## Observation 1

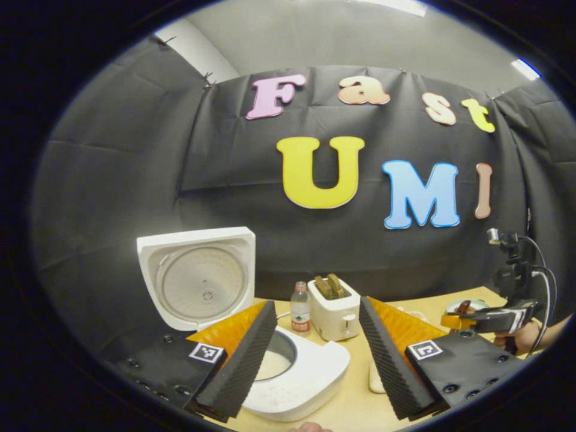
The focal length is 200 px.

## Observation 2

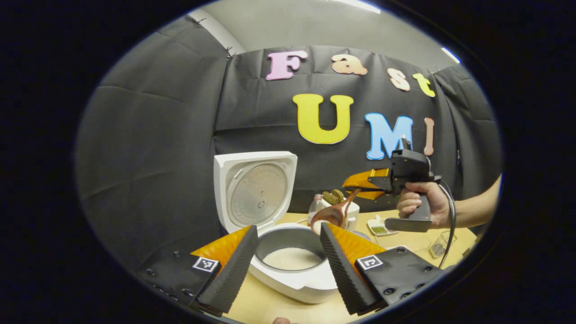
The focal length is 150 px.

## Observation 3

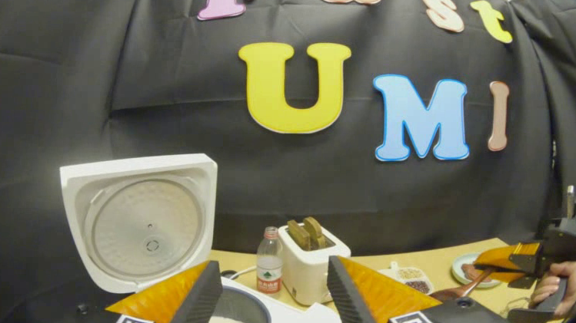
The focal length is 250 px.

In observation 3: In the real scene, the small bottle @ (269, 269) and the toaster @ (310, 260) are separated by 11.2 centimeters, point to point.
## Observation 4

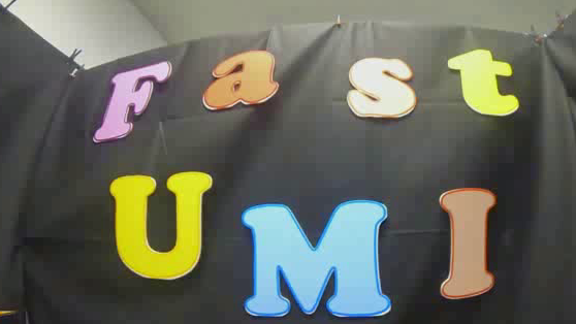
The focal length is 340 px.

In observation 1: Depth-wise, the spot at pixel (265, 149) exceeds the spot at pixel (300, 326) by 25.7 centimeters.
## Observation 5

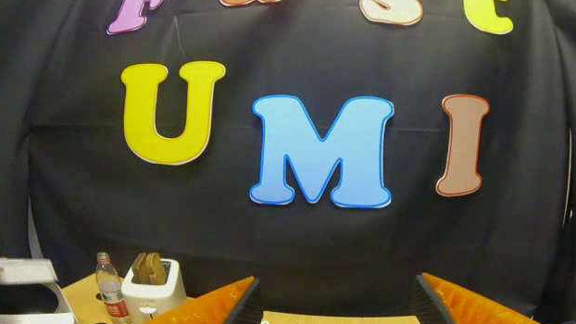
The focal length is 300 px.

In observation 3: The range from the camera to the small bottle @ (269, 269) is 55.1 centimeters.
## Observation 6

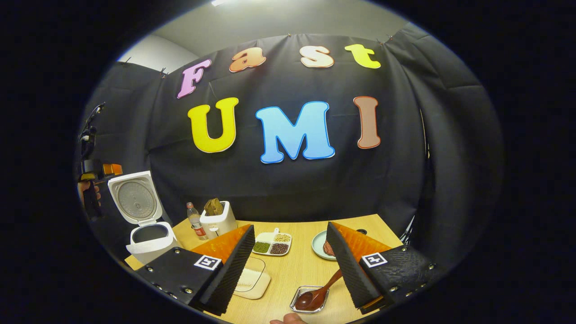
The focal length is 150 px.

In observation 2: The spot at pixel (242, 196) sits 32.3 centimeters from the camera.
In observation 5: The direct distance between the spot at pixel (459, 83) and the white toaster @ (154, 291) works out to 96.4 centimeters.
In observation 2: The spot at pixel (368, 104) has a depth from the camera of 72.3 centimeters.
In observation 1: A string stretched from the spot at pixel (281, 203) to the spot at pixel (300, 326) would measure 53.9 centimeters.
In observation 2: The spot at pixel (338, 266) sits 7.2 centimeters from the camera.
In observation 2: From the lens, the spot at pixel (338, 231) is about 11.8 centimeters away.
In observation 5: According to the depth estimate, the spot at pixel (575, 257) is 46.8 centimeters from the camera.
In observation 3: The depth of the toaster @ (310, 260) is 52.0 centimeters.
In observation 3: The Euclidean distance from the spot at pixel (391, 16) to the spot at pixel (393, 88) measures 33.3 centimeters.
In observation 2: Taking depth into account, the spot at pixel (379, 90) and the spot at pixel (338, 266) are 106.3 centimeters apart.
